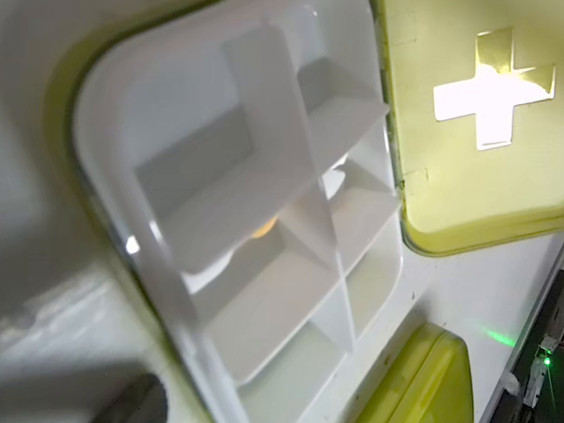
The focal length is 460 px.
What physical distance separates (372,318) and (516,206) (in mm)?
59

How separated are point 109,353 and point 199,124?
1.73 inches

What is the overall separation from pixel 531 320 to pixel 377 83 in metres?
0.338

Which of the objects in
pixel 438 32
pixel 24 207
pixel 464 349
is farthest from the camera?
pixel 464 349

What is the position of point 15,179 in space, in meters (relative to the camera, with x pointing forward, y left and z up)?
(0.078, 0.039, 0.005)

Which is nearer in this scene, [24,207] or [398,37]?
[24,207]

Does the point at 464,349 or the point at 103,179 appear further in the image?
the point at 464,349

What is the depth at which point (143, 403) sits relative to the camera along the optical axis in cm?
9.9

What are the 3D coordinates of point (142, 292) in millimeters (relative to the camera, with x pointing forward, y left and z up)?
(100, 26, -14)

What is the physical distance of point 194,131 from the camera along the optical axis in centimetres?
9.6

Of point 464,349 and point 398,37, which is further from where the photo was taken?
point 464,349

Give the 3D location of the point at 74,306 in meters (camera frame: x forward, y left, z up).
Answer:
(0.092, 0.035, -0.014)

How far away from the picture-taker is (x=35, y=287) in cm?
8.6

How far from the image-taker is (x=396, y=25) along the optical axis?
0.381 ft

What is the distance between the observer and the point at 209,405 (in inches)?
4.44

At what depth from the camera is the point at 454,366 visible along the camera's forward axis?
19.0 centimetres

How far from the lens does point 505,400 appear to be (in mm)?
347

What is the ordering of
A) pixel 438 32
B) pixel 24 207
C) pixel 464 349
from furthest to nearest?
pixel 464 349 → pixel 438 32 → pixel 24 207

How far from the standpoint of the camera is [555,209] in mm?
140

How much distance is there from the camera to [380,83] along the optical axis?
0.377 ft

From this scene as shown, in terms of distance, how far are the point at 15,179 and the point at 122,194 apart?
0.015 m

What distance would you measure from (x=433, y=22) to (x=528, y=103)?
0.038 meters

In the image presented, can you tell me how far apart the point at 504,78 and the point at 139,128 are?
0.097 m
